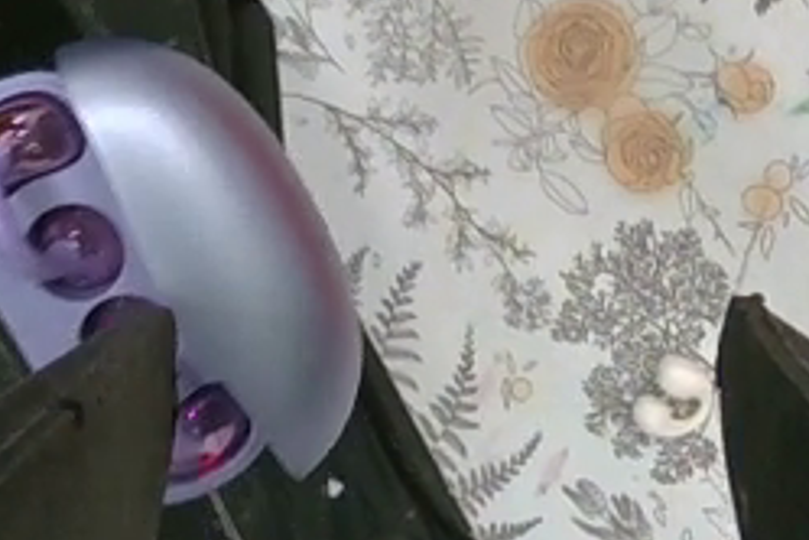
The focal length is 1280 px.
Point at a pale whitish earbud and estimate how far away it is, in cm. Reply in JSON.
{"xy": [687, 405], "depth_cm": 41.7}
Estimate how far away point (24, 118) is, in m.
0.167
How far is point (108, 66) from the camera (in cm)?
15.6
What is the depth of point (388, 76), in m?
0.458
